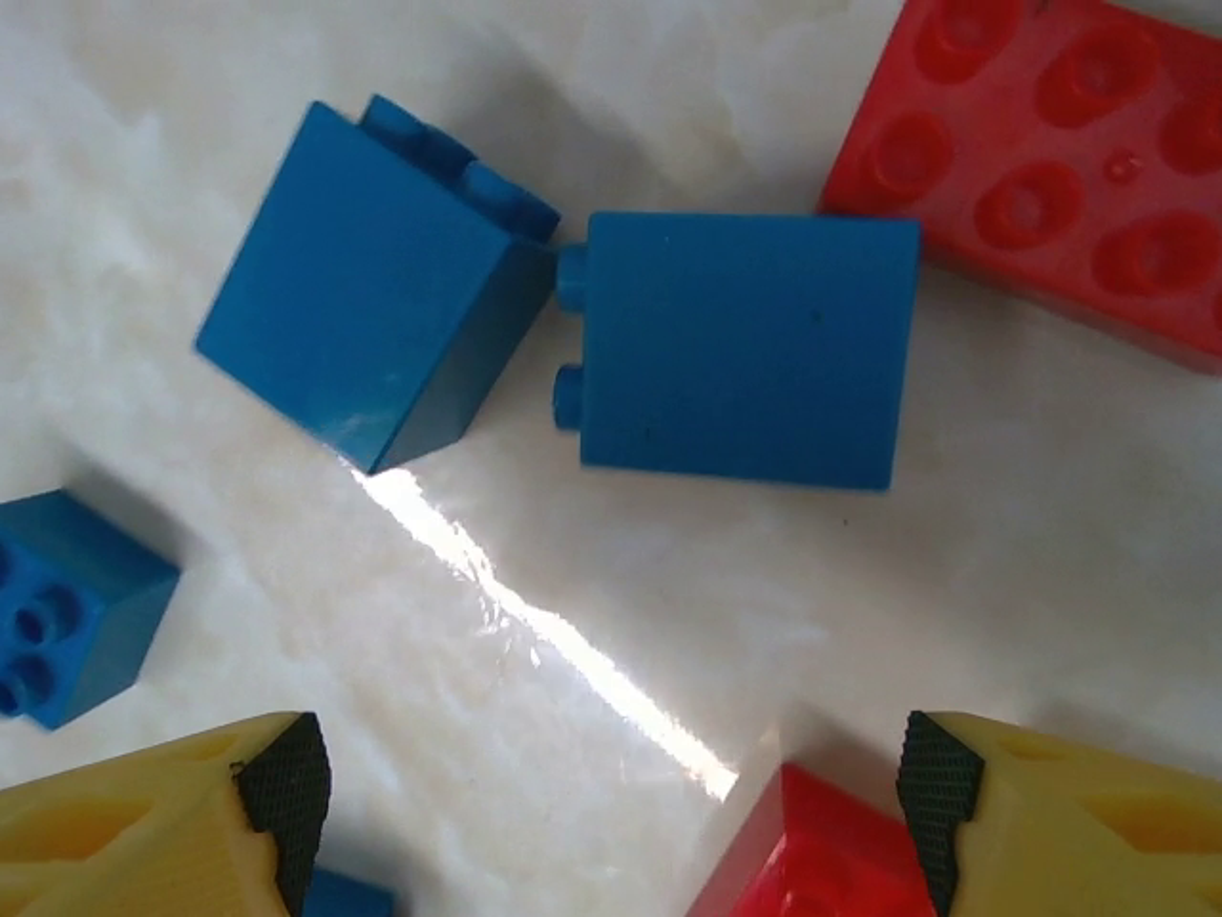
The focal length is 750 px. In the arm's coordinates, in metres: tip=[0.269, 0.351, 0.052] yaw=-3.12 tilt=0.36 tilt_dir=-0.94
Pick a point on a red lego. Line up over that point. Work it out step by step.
Red lego: at (1045, 132)
Going straight down, the gripper lands at: (662, 633)
Offset right in the image ≈ 0.049 m
Offset up in the image ≈ 0.075 m
Image right, in the arm's axes = (cos(yaw), sin(yaw)) = (cos(-3.12), sin(-3.12)) = (-1.000, -0.022)
Image up, in the arm's axes = (-sin(yaw), cos(yaw)) = (0.022, -1.000)
Move = offset right × image right + offset up × image up = 0.049 × (-1.000, -0.022) + 0.075 × (0.022, -1.000) = (-0.047, -0.076) m
New position = tip + move = (0.269, 0.351) + (-0.047, -0.076) = (0.222, 0.275) m
Length of the move = √((-0.047)² + (-0.076)²) = 0.089 m
Lined up before moving (within 0.02 m)? 0.089 ≥ 0.02, so no
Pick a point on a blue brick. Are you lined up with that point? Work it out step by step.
Blue brick: at (392, 276)
Going straight down, the gripper lands at: (662, 633)
Offset right in the image ≈ -0.031 m
Offset up in the image ≈ 0.059 m
Image right, in the arm's axes = (cos(yaw), sin(yaw)) = (cos(-3.12), sin(-3.12)) = (-1.000, -0.022)
Image up, in the arm's axes = (-sin(yaw), cos(yaw)) = (0.022, -1.000)
Move = offset right × image right + offset up × image up = -0.031 × (-1.000, -0.022) + 0.059 × (0.022, -1.000) = (0.032, -0.058) m
New position = tip + move = (0.269, 0.351) + (0.032, -0.058) = (0.301, 0.293) m
Length of the move = √(0.032² + (-0.058)²) = 0.066 m
Lined up (within 0.02 m)? 0.066 ≥ 0.02, so no
